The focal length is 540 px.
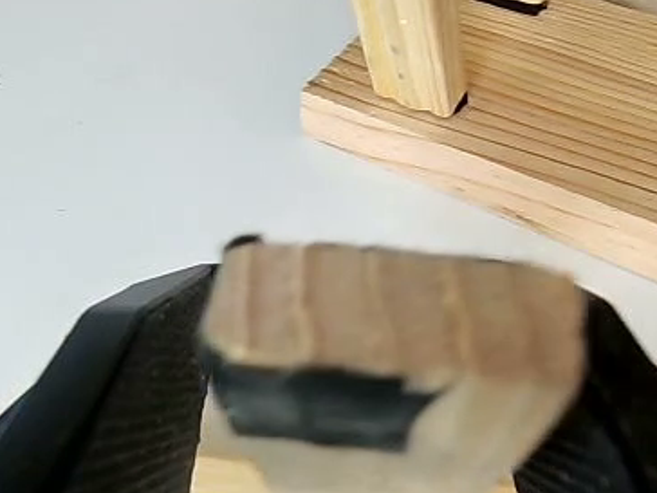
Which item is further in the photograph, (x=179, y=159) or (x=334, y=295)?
(x=179, y=159)

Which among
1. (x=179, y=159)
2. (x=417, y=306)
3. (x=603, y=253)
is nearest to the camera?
(x=417, y=306)

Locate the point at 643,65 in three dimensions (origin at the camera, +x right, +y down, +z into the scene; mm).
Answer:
(133, -77, 232)

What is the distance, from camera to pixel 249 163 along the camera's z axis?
0.242 m

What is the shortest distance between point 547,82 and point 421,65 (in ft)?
0.216

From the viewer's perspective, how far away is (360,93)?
23.1 cm

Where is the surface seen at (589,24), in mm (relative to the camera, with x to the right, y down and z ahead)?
(120, -102, 251)

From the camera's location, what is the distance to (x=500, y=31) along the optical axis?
252 mm

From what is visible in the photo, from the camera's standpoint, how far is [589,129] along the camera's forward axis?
0.693ft

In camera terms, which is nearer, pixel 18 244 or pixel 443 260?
pixel 443 260

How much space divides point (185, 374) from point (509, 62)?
211 millimetres

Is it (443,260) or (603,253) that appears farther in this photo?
(603,253)

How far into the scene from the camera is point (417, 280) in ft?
0.199

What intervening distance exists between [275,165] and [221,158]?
2.5 centimetres

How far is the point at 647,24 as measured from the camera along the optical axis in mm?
249

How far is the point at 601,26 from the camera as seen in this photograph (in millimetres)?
250

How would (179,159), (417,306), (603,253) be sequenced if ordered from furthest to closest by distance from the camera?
(179,159)
(603,253)
(417,306)

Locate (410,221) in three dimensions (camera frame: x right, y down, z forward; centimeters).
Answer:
(3.3, -1.0, 21.6)

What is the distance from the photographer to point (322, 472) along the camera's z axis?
7.2 cm

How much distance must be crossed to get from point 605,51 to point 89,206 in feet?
0.761

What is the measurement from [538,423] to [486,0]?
251 millimetres

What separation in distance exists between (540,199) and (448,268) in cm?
15.3

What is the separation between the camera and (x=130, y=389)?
0.065m
